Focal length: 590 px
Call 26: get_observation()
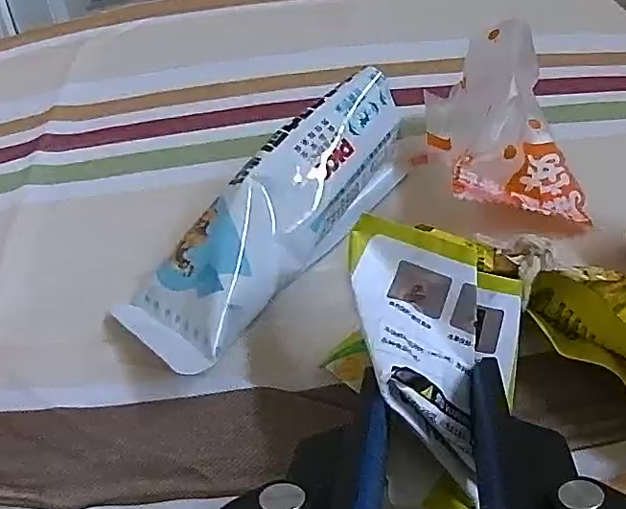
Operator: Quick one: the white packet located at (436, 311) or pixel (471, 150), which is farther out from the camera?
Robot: Pixel (471, 150).
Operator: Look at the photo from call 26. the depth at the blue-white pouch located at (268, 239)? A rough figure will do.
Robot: 15 cm.
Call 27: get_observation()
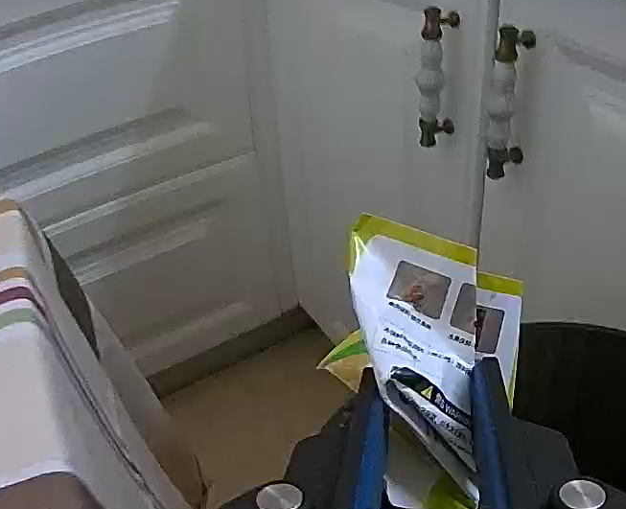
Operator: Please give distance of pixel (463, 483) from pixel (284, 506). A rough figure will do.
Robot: 5 cm.
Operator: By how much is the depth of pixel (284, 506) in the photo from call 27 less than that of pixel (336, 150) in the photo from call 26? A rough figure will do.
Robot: 8 cm.
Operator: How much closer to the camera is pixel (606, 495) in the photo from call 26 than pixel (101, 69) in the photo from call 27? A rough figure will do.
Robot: 58 cm.
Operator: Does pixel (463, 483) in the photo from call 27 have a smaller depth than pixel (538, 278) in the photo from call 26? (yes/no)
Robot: Yes.
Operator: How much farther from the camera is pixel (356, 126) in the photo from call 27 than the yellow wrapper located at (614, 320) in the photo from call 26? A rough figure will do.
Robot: 49 cm.
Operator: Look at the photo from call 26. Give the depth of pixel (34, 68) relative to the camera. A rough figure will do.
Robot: 27 cm.
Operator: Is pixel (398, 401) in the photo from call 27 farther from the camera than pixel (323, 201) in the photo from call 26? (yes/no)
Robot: No.
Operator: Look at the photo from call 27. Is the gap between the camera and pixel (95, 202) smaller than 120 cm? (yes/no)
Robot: Yes.
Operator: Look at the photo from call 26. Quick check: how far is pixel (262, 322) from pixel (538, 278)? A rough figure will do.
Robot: 7 cm.
